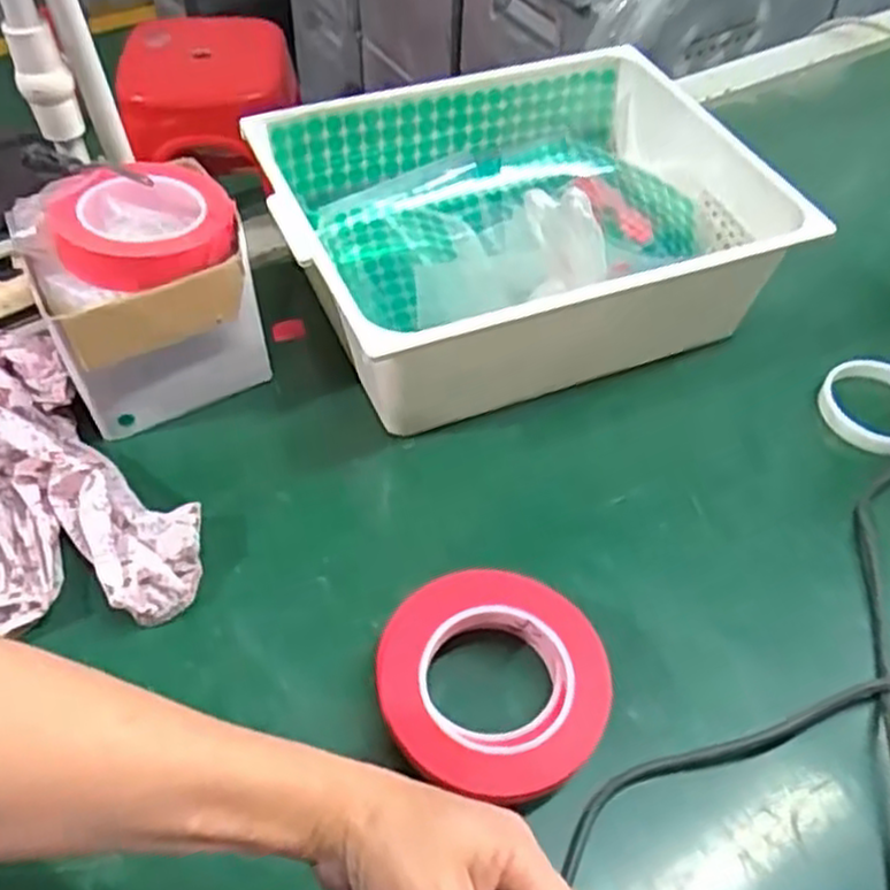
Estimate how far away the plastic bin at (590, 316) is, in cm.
67.2
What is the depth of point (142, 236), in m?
0.545
